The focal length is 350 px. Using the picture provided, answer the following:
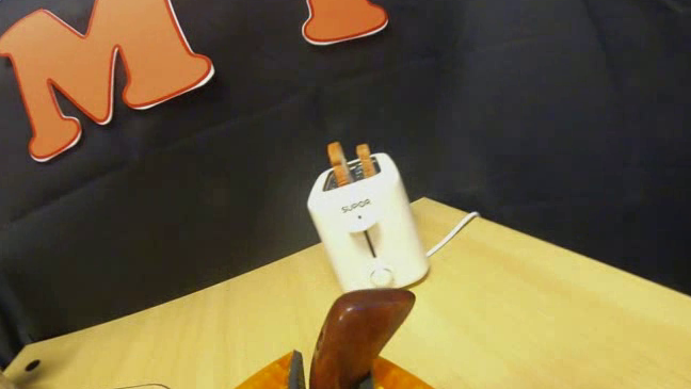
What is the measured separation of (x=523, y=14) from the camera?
1.539ft

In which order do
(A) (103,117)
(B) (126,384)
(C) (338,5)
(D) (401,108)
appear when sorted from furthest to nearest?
(D) (401,108) > (C) (338,5) > (A) (103,117) > (B) (126,384)

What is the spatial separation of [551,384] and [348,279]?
11.37 inches

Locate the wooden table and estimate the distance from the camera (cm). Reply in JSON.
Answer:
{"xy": [572, 346], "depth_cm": 23.8}

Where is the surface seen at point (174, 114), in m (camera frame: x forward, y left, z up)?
(0.465, 0.259, 0.142)

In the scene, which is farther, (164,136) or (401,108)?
(401,108)

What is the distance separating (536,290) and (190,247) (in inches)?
21.28

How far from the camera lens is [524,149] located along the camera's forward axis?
1.862 ft

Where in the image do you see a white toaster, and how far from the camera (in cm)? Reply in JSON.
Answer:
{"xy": [367, 224], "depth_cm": 38.9}

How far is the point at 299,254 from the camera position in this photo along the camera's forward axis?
2.072 ft

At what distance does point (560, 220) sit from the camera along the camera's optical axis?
573 mm

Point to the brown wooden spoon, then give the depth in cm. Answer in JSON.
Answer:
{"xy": [346, 357], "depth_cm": 10.0}

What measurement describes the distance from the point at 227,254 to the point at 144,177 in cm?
21.5

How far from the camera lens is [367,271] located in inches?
16.38

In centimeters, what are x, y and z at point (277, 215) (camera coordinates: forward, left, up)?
(58.4, 11.7, -4.2)

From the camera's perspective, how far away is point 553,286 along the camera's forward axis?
12.93 inches

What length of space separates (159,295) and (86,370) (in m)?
0.23

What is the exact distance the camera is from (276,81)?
1.655ft

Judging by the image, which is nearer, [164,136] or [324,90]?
[164,136]

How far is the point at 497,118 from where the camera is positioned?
0.57 m
